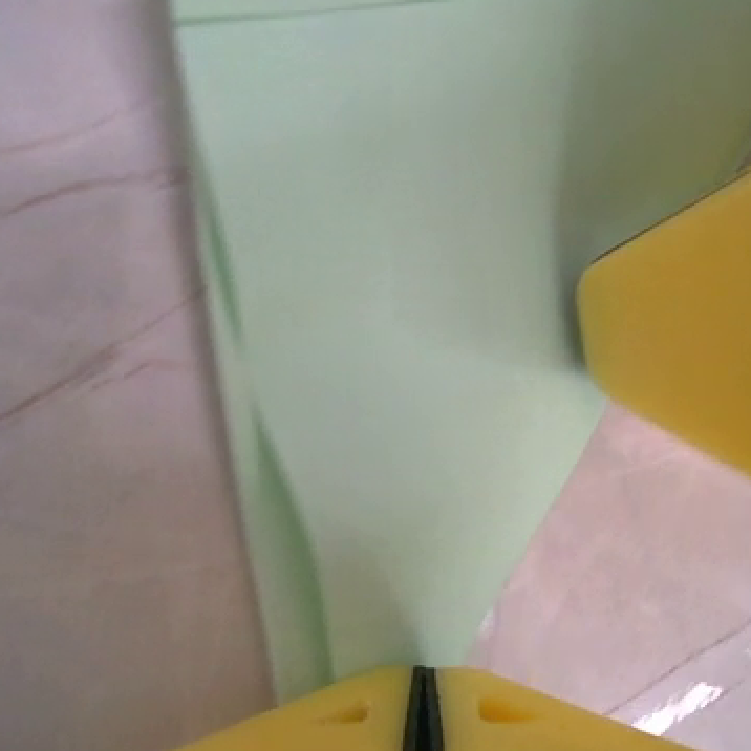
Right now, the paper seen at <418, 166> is 60mm from the gripper tips.
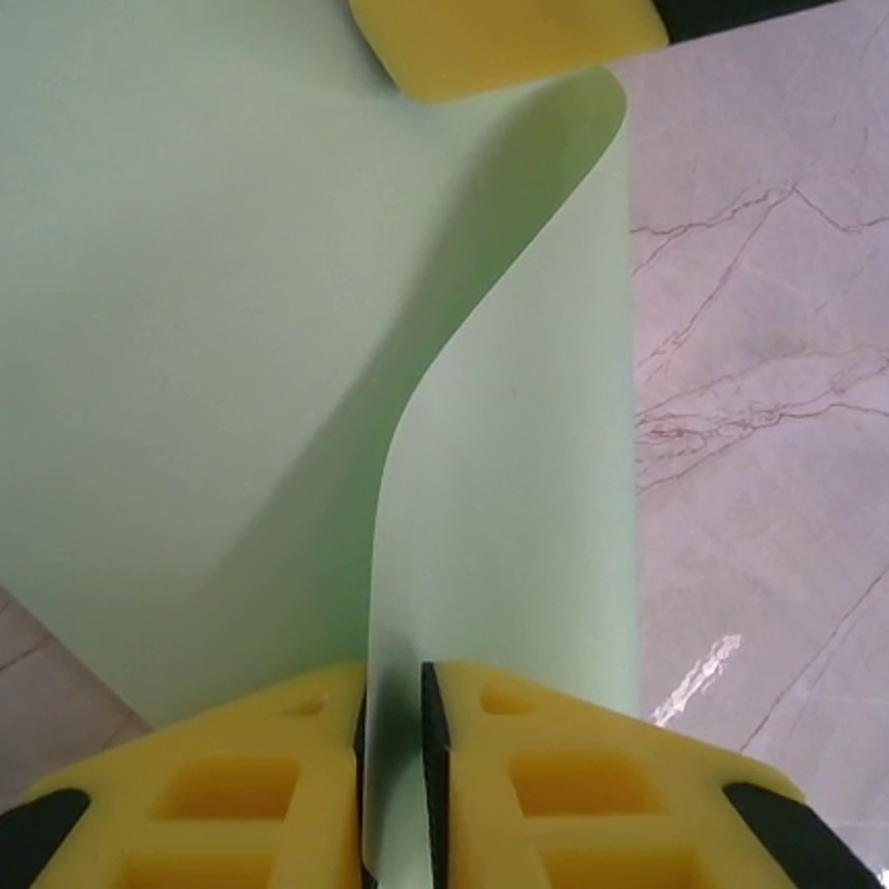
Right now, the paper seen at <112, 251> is 58mm from the gripper tips.
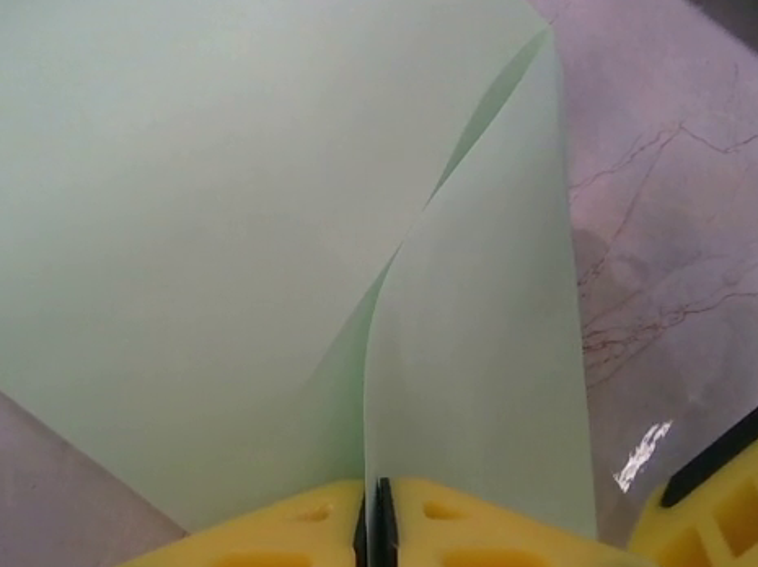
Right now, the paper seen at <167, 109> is 62mm from the gripper tips.
